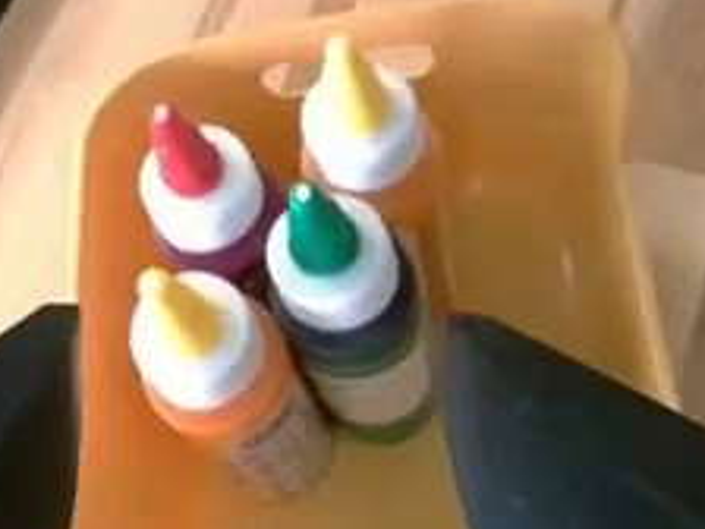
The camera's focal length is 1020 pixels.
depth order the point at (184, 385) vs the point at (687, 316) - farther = point at (687, 316)
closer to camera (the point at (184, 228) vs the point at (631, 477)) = point at (631, 477)
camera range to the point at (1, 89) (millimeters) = 387
